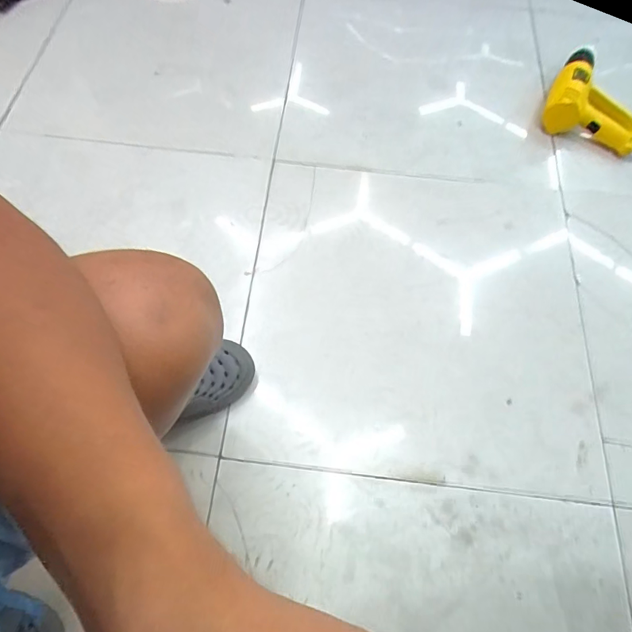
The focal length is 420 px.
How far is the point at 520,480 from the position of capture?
0.644 meters

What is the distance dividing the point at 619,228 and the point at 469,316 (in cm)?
41.3

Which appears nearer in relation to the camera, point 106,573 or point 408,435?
point 106,573

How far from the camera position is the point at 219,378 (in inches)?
25.62

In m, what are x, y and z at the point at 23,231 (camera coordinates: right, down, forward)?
(-0.152, -0.044, 0.213)

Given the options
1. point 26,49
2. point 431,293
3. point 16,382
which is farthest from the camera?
point 26,49

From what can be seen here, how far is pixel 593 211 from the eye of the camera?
0.895 metres

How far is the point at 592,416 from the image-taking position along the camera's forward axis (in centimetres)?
68.9

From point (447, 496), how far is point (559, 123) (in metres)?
0.719

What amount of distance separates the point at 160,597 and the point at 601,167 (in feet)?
3.363

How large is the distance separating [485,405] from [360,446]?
0.213m

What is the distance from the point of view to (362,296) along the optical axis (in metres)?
0.752

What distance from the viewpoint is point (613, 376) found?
71.8 cm

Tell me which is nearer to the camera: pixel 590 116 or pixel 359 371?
pixel 359 371

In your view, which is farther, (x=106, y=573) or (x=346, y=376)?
(x=346, y=376)

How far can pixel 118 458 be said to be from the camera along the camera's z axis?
145 millimetres

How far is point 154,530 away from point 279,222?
0.713 m

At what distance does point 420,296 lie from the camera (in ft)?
2.470

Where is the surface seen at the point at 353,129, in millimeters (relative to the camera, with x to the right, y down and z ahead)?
(79, -398, 902)

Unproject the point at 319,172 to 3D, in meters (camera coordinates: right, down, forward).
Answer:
(0.006, -0.282, 0.826)

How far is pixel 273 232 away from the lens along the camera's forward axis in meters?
0.797

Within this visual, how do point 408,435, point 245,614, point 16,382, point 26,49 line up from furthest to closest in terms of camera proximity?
point 26,49 → point 408,435 → point 16,382 → point 245,614

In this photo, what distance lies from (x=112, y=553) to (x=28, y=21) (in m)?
1.570
